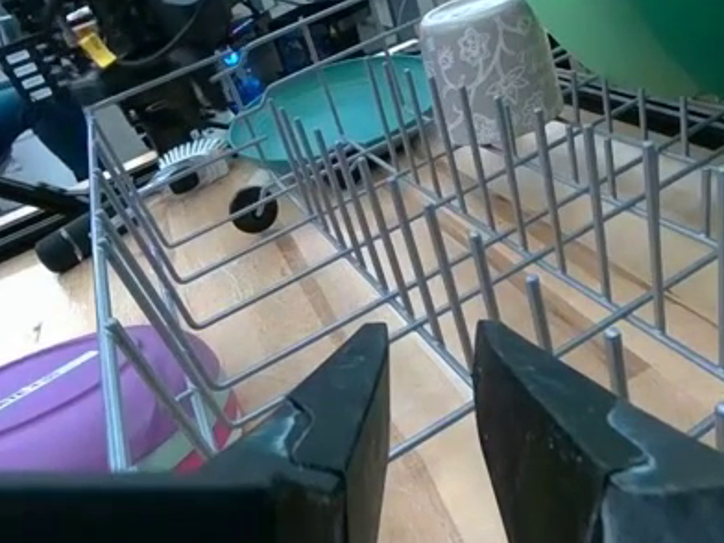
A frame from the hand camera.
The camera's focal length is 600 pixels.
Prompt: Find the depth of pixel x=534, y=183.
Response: approximately 47.2 cm

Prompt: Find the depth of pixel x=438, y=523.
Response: approximately 27.5 cm

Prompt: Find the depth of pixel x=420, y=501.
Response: approximately 28.6 cm

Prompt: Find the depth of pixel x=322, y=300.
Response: approximately 43.9 cm

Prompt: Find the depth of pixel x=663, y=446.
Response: approximately 6.2 cm

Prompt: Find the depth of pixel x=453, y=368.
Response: approximately 33.6 cm

